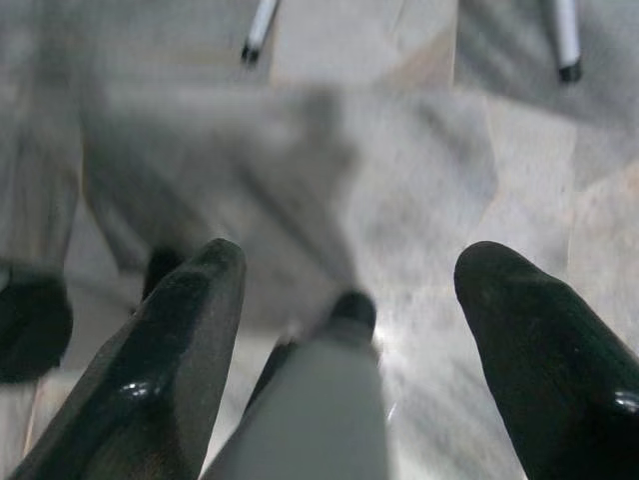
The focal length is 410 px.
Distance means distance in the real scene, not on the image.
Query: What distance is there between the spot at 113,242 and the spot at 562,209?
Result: 72 centimeters
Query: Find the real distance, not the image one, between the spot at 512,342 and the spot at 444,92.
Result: 65 centimeters
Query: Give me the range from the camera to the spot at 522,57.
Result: 64 centimeters
